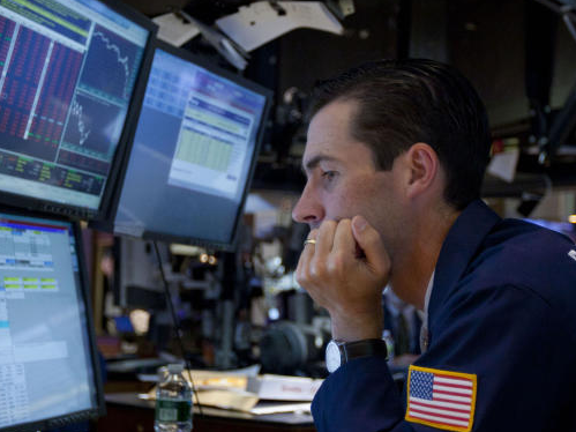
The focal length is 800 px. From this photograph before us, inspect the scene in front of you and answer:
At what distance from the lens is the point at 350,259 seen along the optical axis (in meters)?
1.15

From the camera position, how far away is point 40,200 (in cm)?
138

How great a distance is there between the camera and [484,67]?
6.07 m

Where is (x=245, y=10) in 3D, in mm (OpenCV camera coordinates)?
(-126, -606, 2375)

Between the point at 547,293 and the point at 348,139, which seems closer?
the point at 547,293

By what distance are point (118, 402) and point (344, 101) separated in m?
1.25

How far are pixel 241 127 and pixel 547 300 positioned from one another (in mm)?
1237

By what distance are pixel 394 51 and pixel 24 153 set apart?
5008mm

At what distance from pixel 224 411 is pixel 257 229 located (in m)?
3.22

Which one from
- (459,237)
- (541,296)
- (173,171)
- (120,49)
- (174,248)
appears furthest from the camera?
(174,248)

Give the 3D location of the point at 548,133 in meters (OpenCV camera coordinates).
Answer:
(1.72, -0.54, 5.23)

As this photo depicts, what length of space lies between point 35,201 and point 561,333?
89cm

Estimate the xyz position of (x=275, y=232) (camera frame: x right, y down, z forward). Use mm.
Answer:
(-79, 107, 5025)

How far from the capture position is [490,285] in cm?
92

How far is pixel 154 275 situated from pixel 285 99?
5.24 feet

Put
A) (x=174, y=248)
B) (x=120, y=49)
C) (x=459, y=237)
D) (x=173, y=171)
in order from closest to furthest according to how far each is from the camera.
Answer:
(x=459, y=237) → (x=120, y=49) → (x=173, y=171) → (x=174, y=248)

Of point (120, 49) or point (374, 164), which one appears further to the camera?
point (120, 49)

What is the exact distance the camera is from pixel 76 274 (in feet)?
4.68

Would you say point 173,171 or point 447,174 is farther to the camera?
point 173,171

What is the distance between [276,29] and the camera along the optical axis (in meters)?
2.46

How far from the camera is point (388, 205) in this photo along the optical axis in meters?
1.23

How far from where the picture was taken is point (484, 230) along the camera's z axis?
1117 mm

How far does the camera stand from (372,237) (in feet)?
3.86
